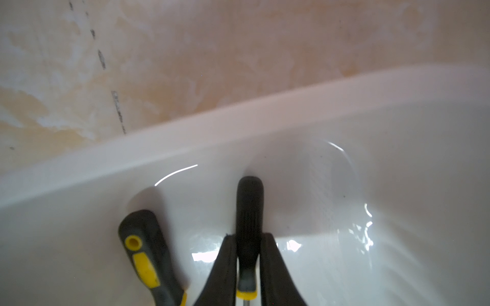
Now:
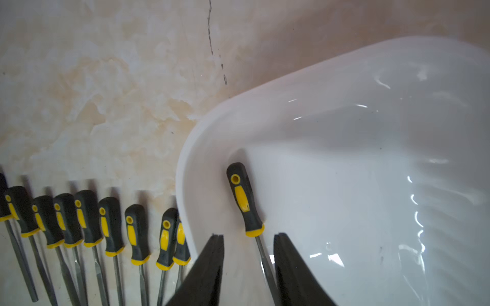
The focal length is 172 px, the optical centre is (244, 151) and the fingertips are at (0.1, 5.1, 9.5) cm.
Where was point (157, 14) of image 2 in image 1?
out of view
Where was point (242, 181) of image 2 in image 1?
[145, 246]
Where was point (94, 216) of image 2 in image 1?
out of view
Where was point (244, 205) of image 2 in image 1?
[151, 279]
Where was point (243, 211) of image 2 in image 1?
[150, 287]
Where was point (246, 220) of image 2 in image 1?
[156, 297]
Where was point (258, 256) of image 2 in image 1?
out of view
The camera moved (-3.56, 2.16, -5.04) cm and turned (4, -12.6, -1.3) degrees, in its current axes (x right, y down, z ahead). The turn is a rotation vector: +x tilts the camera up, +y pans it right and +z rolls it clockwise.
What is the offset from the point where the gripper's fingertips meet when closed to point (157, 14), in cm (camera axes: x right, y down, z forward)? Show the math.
In image 1: out of view, so can't triangulate
Depth by eye ≈ 17.1 cm
Right of the camera ≈ -8.7 cm
Down from the camera ≈ -12.8 cm
Offset = (right, down, depth) − fingertips = (-8.7, -12.8, 17.1) − (0.1, 5.1, 9.5) = (-8.8, -17.9, 7.6) cm
Between the fingers? no
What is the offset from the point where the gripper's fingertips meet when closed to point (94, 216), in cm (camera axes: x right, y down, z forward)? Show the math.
In image 1: out of view, so can't triangulate
Depth by eye ≈ 19.9 cm
Right of the camera ≈ -17.4 cm
Down from the camera ≈ 7.0 cm
Offset = (right, down, depth) − fingertips = (-17.4, 7.0, 19.9) − (0.1, 5.1, 9.5) = (-17.5, 1.9, 10.4) cm
Between the fingers? no
